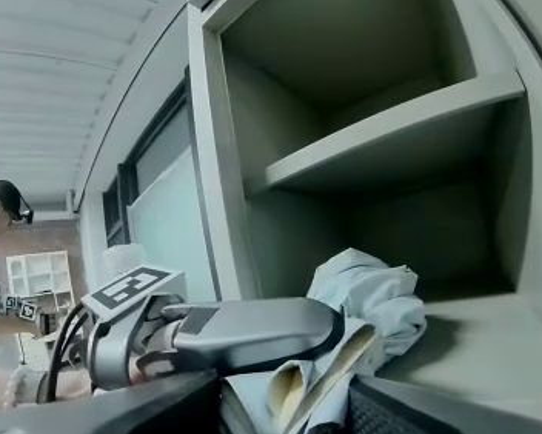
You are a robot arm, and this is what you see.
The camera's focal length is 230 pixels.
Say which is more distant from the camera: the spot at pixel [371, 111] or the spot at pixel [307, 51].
The spot at pixel [371, 111]
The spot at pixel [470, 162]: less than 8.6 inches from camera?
No
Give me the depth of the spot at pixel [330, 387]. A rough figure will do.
3 inches
